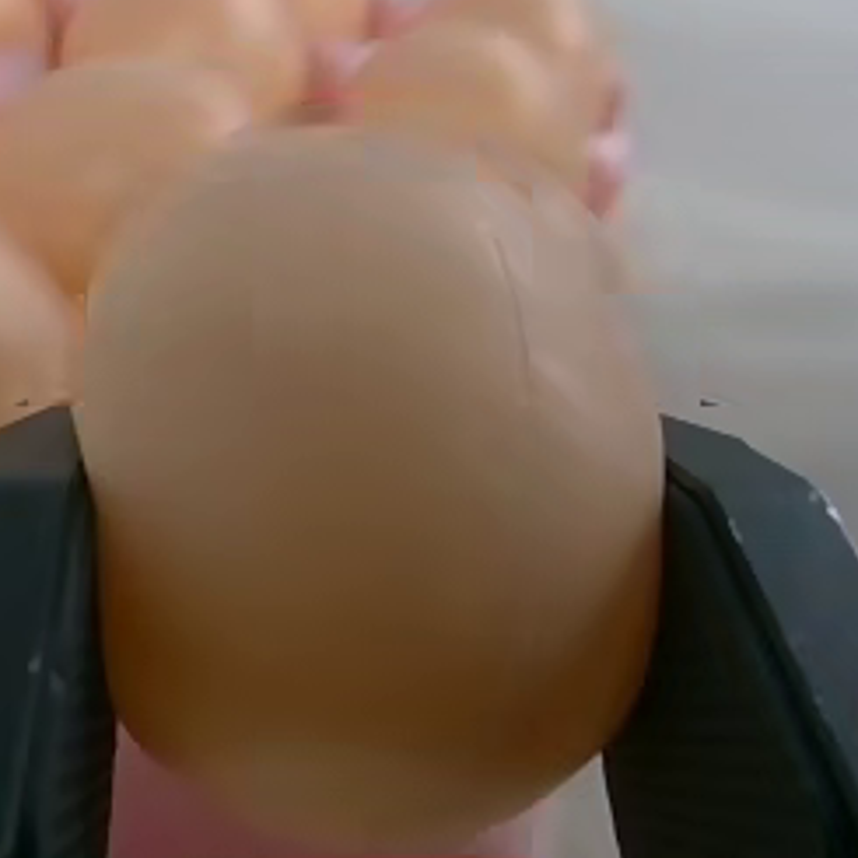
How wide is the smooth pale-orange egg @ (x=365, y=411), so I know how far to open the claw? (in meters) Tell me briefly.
The real-world width of the smooth pale-orange egg @ (x=365, y=411) is close to 0.033 m.
